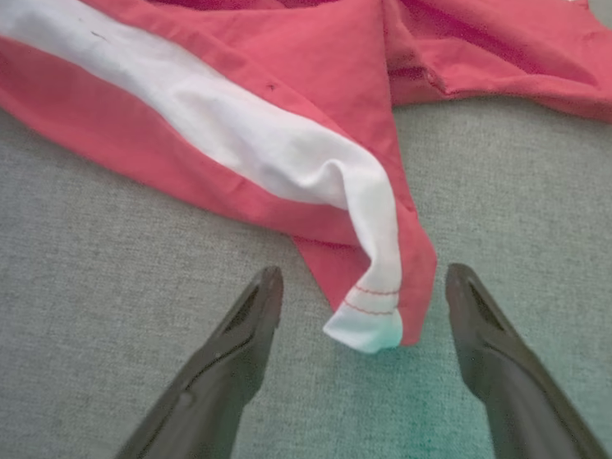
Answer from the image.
<question>I want to know how far the white hem is from the camera. Measure in centimetres. A rough figure will do.</question>
<answer>11</answer>
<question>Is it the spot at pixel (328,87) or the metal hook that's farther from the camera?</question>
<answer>Metal hook not visible</answer>
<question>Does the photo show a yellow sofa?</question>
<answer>No</answer>
<question>Tell me if the spot at pixel (231,43) is nearer to the camera than 10 centimetres.</question>
<answer>No</answer>
